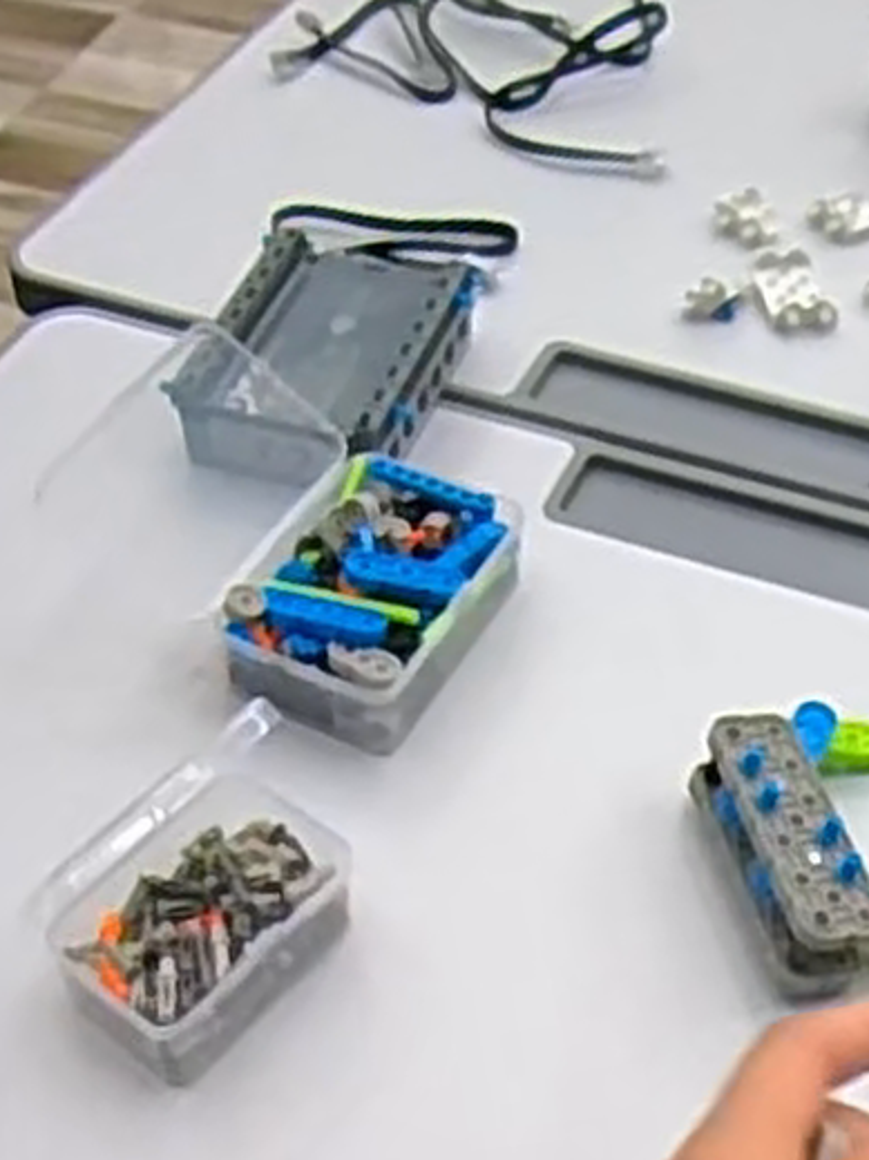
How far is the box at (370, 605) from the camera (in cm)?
54.0
